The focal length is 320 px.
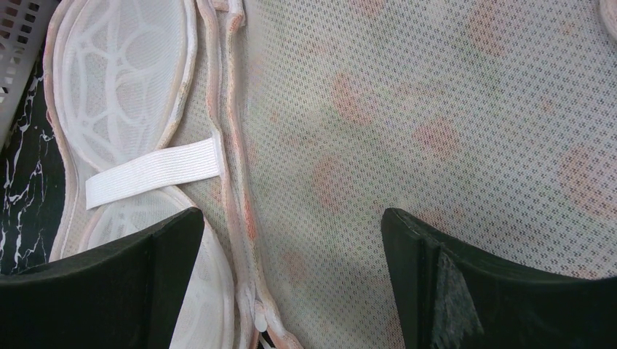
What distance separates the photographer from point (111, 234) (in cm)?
21.8

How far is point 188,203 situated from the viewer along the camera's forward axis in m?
0.178

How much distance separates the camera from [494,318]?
64mm

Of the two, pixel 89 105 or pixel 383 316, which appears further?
pixel 89 105

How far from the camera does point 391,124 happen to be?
15.6 centimetres

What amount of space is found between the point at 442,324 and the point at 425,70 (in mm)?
112

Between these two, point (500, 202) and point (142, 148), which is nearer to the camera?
point (500, 202)

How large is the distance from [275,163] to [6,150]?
34.5 centimetres

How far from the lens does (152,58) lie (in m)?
0.204

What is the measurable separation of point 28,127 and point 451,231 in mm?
396

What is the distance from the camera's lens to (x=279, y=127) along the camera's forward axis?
17.4cm

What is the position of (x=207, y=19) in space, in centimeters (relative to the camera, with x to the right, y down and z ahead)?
(-5.9, -9.2, 18.2)

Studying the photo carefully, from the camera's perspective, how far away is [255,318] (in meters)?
0.170

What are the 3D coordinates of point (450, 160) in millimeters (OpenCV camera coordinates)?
(64, -8, 142)

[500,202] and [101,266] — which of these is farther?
[500,202]

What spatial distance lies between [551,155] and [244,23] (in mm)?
168

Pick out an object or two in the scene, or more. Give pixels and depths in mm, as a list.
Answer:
- white elastic strap (155,170): 186 mm
- laundry bag (407,110): 152 mm

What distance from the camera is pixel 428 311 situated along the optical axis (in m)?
0.097
